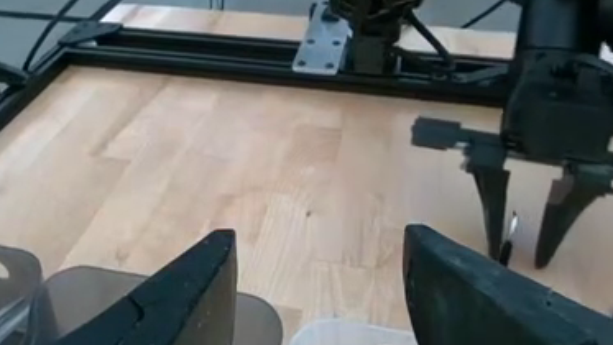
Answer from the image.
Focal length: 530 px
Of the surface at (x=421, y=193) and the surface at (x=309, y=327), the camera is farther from the surface at (x=421, y=193).
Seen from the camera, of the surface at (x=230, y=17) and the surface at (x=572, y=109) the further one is the surface at (x=230, y=17).
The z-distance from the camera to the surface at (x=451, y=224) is 43.6 centimetres.
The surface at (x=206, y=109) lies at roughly 55.4 centimetres from the camera.
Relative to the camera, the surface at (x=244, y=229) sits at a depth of 43.0 centimetres.
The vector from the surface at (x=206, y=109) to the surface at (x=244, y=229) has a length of 17.7 centimetres.
